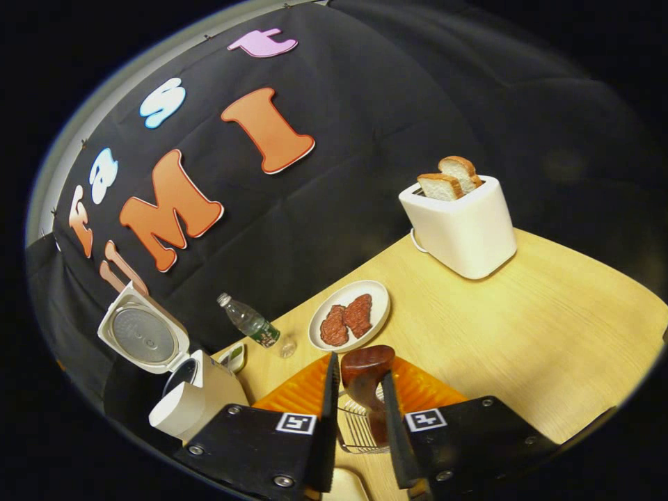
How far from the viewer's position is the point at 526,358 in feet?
0.502

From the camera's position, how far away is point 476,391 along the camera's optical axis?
0.165m

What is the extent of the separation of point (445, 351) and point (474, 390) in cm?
8.4

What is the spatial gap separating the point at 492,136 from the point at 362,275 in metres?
0.608

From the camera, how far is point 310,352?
422 millimetres

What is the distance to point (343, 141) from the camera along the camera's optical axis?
0.531 m

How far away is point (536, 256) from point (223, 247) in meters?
0.738

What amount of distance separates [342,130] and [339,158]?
3.61 inches

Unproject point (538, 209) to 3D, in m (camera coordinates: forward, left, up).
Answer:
(0.456, -0.617, 0.149)

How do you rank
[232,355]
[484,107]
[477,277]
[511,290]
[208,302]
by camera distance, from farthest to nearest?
[208,302], [232,355], [484,107], [477,277], [511,290]

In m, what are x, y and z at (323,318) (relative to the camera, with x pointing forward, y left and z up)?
(0.491, 0.027, -0.176)

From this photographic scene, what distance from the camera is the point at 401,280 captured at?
1.487 ft

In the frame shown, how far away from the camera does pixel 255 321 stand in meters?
0.423

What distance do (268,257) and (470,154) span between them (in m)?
0.720

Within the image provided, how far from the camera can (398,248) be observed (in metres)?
0.582

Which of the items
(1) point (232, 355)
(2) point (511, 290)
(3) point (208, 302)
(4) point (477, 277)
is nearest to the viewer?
(2) point (511, 290)

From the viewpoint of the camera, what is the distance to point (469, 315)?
269 millimetres

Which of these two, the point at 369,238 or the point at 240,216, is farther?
the point at 369,238

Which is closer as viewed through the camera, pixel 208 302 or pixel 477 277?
pixel 477 277

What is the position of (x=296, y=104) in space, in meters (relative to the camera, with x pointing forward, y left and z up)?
(0.477, 0.111, 0.450)

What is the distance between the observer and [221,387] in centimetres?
32.1

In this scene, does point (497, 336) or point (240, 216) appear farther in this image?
point (240, 216)

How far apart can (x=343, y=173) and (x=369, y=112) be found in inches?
8.71
